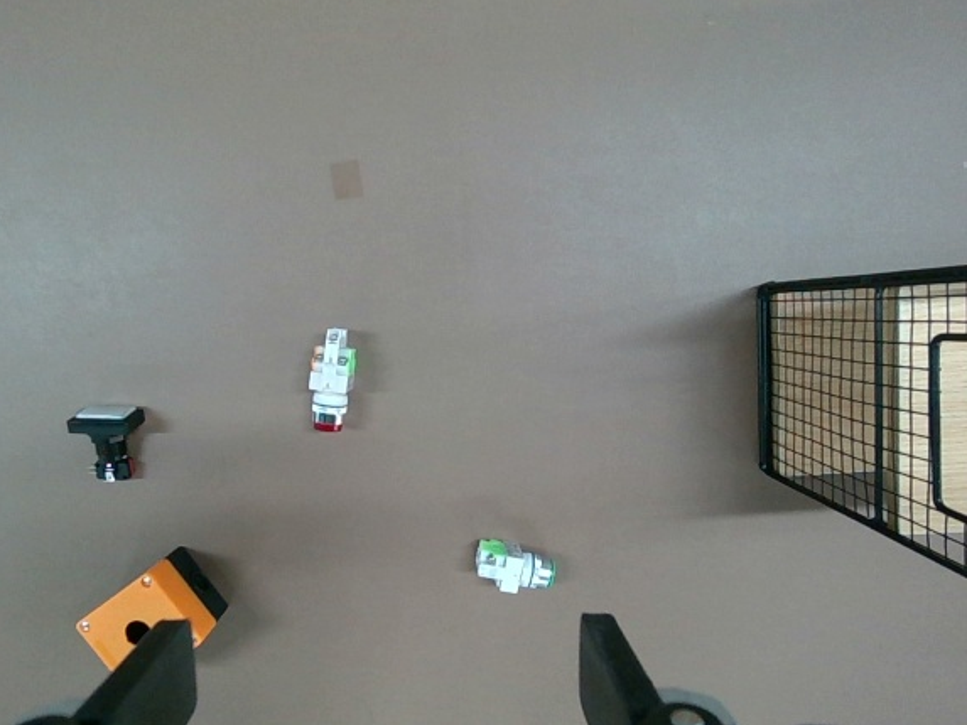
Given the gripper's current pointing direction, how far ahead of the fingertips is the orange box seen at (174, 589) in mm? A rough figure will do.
350 mm

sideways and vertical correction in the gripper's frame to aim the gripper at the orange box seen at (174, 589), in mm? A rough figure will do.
Left by 198 mm, down by 134 mm

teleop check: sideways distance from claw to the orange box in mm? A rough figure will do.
Left by 198 mm

